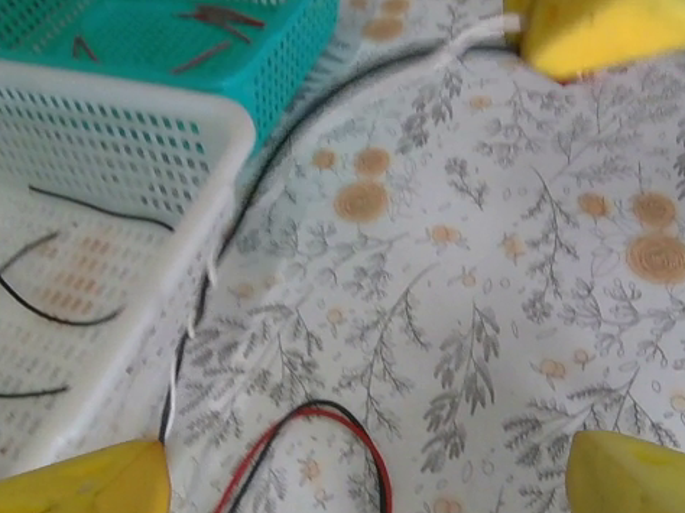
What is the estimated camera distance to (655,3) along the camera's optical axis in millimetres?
105

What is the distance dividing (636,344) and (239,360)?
0.780ft

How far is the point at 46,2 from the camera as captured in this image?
0.582m

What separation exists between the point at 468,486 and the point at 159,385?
0.192 metres

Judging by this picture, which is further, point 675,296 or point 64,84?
point 64,84

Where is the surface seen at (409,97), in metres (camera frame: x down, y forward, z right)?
(-0.135, 0.476, 0.057)

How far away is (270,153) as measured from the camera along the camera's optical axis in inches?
17.92

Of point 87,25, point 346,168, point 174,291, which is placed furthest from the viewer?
point 87,25

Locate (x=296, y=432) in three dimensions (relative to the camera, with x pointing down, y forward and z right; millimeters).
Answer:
(100, 321, -26)

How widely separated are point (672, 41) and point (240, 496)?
287 millimetres

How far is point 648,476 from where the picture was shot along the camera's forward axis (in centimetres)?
7.2

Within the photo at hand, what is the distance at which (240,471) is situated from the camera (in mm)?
312

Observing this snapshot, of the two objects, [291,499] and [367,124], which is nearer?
[291,499]

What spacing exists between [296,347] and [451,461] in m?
0.115

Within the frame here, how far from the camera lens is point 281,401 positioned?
0.334 meters

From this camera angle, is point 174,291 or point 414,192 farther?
point 414,192

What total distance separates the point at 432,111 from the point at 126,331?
1.017ft

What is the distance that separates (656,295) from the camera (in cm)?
33.6

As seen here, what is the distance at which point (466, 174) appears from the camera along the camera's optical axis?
1.364 feet

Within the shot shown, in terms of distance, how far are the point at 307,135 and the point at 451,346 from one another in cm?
22.2

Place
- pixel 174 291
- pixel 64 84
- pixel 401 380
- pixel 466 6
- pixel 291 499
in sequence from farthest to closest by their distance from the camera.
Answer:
pixel 466 6, pixel 64 84, pixel 401 380, pixel 291 499, pixel 174 291

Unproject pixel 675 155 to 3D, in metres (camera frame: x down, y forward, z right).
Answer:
(-0.073, 0.397, 0.240)

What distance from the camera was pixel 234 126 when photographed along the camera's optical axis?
1.061ft
